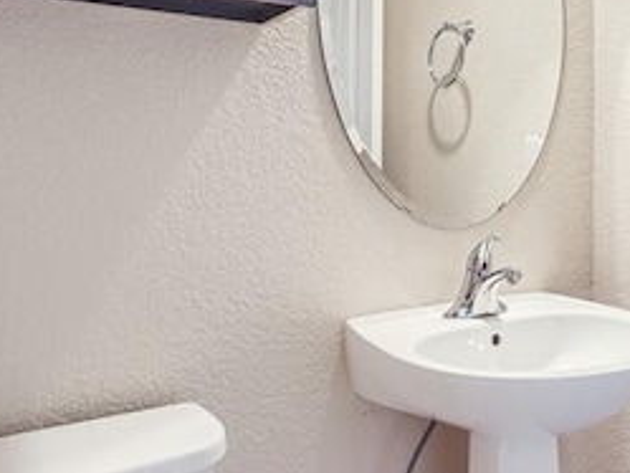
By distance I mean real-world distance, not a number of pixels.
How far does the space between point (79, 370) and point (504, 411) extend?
62cm

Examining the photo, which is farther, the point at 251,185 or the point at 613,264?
the point at 613,264

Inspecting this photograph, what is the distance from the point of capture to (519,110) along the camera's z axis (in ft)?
4.74

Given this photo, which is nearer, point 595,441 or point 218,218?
point 218,218

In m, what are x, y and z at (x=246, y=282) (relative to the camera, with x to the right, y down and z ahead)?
(-0.10, 0.07, 1.25)

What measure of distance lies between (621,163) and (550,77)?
0.80 feet

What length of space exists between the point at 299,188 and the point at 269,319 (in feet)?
0.74

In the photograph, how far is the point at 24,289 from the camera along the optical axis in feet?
3.72

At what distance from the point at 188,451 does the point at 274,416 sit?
0.83 feet

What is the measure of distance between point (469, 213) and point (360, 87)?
332mm

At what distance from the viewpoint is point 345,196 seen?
51.5 inches

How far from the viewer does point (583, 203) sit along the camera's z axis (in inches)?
60.0

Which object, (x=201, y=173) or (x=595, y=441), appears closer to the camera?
(x=201, y=173)

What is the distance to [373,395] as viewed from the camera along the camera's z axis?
4.12 feet

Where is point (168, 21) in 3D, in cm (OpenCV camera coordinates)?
(-21, -33, 117)

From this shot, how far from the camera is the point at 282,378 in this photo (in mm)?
1283

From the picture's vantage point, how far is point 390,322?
4.28ft

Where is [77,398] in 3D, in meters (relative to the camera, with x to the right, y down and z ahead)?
(-0.32, 0.23, 1.17)

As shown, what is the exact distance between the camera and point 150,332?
1200mm

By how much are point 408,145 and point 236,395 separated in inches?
20.7

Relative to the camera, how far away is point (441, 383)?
107cm
